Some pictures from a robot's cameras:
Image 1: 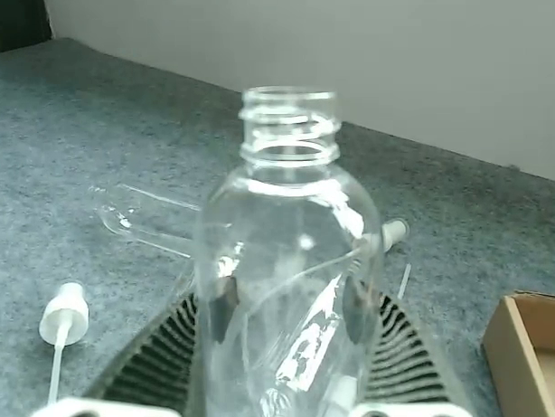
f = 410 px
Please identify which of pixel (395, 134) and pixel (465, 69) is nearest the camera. pixel (465, 69)
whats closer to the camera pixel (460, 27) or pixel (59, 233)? pixel (59, 233)
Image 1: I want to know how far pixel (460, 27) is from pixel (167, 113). 12.8 inches
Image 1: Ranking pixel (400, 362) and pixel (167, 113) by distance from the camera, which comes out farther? pixel (167, 113)
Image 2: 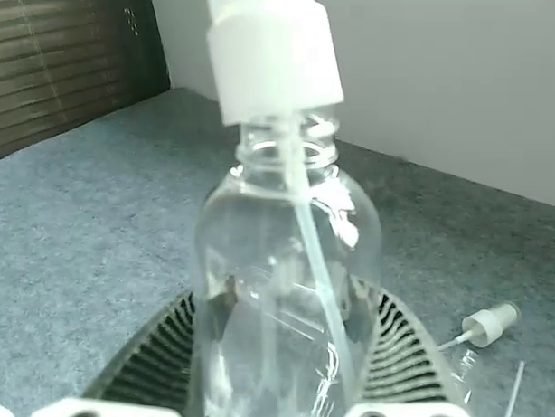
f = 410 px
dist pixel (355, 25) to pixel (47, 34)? 17.6 inches
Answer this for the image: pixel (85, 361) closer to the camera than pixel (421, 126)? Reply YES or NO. YES
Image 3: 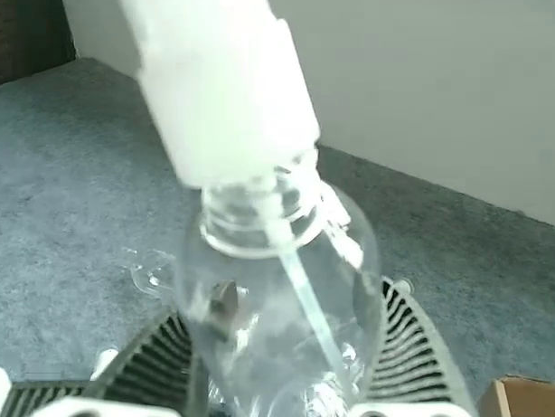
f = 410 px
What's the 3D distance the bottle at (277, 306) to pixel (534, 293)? 13.4 inches
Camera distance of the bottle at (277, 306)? 3.7 inches
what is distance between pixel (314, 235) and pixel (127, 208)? 14.3 inches
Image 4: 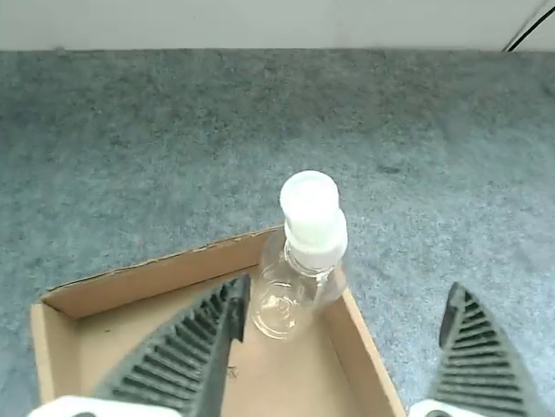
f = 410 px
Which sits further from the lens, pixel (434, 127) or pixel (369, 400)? pixel (434, 127)
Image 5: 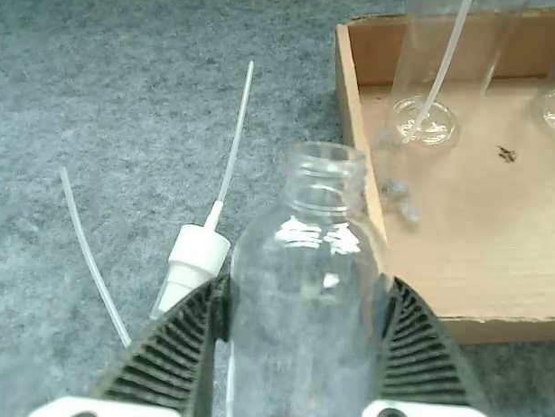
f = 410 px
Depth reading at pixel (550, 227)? 7.3 inches
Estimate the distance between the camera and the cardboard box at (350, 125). 7.1 inches
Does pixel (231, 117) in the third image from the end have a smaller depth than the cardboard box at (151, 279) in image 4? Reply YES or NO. YES
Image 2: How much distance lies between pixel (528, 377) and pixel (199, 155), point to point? 17.0 inches
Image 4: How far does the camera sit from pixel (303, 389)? 9.3 inches
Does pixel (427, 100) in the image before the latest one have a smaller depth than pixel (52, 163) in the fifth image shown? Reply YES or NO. NO
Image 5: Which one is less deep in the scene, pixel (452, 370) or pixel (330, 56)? pixel (452, 370)
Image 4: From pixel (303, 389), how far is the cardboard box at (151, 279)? 4.2 inches
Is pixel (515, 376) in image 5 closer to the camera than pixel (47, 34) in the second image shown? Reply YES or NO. YES
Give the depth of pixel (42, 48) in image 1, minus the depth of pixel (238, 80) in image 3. 23.1 inches
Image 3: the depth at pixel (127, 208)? 16.5 inches
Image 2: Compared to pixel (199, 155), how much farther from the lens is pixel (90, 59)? 4.4 inches
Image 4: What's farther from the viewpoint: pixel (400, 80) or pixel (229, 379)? pixel (400, 80)
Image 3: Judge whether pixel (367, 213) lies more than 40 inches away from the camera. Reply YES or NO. NO
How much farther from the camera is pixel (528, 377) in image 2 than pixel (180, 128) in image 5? 1.8 inches
